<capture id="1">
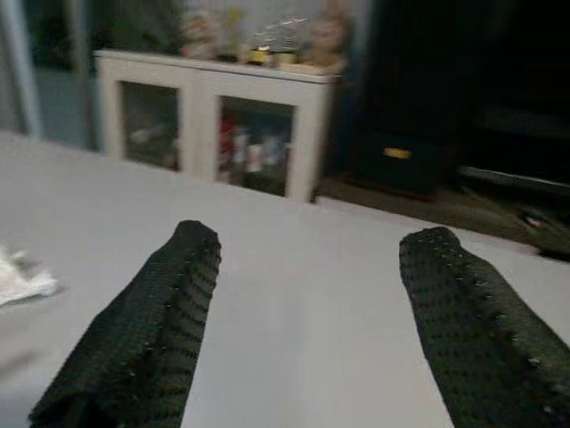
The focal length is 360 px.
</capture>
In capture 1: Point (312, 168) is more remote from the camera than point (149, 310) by 37.8 inches.
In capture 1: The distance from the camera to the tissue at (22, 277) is 12.7 inches.
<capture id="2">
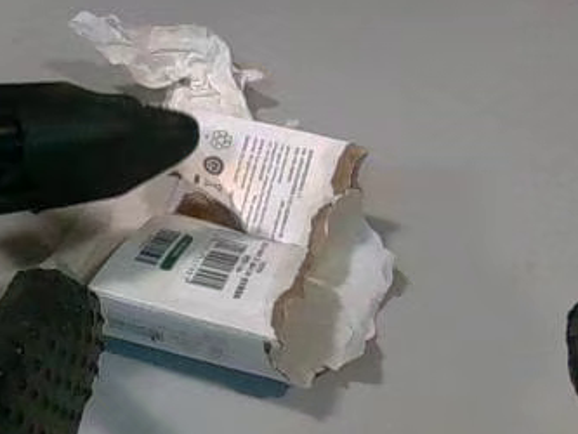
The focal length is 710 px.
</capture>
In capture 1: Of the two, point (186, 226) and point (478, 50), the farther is point (478, 50).
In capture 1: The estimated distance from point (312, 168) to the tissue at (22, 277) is 31.0 inches.
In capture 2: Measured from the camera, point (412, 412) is 8.6 inches away.
